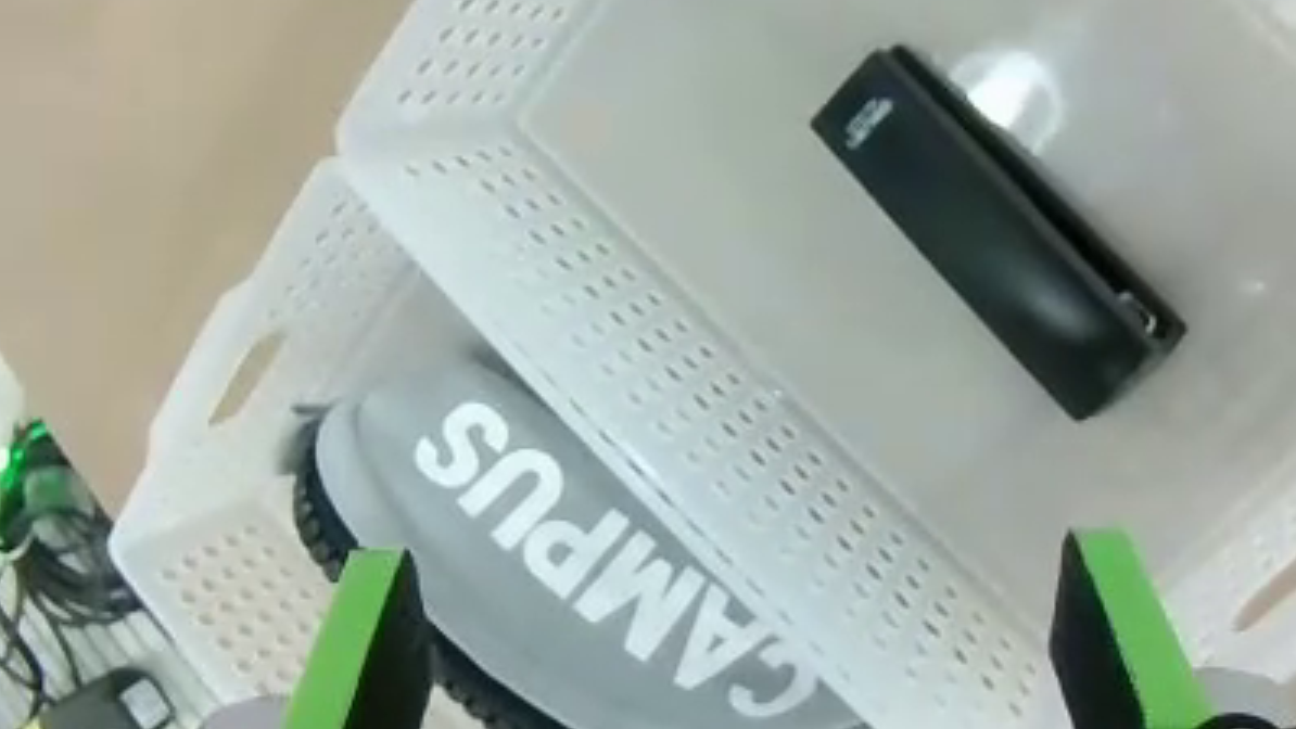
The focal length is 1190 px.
Question: In normalised coordinates running from -1 at the left edge to +1 at the right edge, is the black stapler's horizontal coordinate negative or positive?
Answer: positive

Question: If pixel rows were numbered from the bottom of the photo upward, which of the grey pouch or the black stapler would sit on a lower-numbered row?
Answer: the grey pouch

Question: If a strip of tape covers one side edge of the picture far enough to hide the grey pouch but not the black stapler, which edge is it on: left or right?
Answer: left

Question: If the picture were mirrored top-to-bottom, would the black stapler then sit nearer the bottom edge than the grey pouch?
Answer: yes

